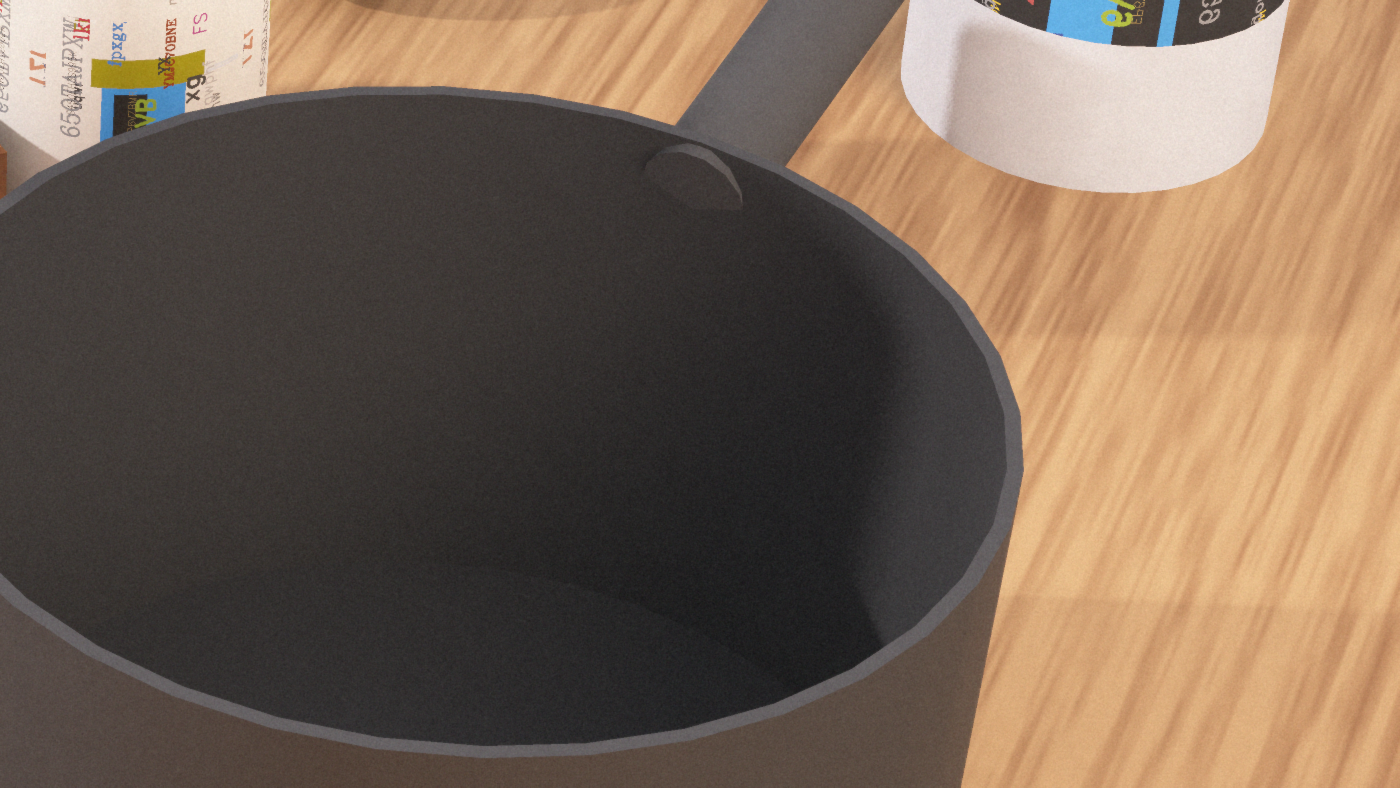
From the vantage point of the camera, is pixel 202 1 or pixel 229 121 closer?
pixel 229 121

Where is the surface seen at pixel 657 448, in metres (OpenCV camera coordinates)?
(-0.008, 0.011, 1.029)

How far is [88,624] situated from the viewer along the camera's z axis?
40.43 inches

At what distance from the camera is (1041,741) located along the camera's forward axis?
1.03m

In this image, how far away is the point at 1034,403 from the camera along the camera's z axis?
1.13 meters

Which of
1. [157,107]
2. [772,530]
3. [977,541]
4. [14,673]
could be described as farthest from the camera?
[157,107]

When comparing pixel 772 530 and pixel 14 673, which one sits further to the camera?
pixel 772 530

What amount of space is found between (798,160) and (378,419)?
0.20m

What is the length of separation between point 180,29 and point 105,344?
11.0 cm

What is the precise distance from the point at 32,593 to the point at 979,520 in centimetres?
19.2

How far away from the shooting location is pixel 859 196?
118.9 cm

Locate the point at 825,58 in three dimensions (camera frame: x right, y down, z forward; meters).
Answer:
(0.025, -0.066, 1.014)

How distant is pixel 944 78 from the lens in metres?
1.20

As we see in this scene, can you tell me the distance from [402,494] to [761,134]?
0.11m

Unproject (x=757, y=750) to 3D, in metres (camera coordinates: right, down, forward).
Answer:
(0.009, 0.059, 0.854)

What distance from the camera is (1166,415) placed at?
1130 millimetres

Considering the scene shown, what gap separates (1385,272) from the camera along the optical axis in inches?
46.62

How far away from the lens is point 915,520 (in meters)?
0.98

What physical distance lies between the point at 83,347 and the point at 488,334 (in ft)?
0.28

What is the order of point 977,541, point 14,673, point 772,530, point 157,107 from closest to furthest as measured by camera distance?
point 14,673, point 977,541, point 772,530, point 157,107

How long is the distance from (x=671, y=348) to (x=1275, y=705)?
0.480 ft

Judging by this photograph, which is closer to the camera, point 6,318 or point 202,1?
point 6,318

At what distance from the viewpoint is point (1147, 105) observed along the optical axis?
118.7 centimetres
